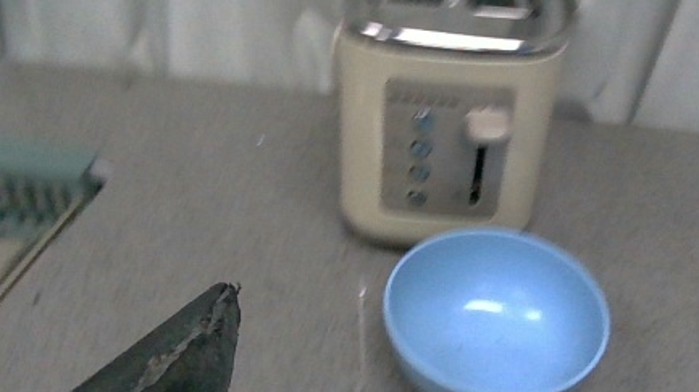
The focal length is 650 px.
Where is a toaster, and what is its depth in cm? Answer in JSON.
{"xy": [449, 41], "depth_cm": 39.5}
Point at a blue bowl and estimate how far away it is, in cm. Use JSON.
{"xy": [496, 320], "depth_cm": 44.7}
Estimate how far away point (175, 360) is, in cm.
7.8
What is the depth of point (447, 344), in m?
0.428
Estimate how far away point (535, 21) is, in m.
0.426
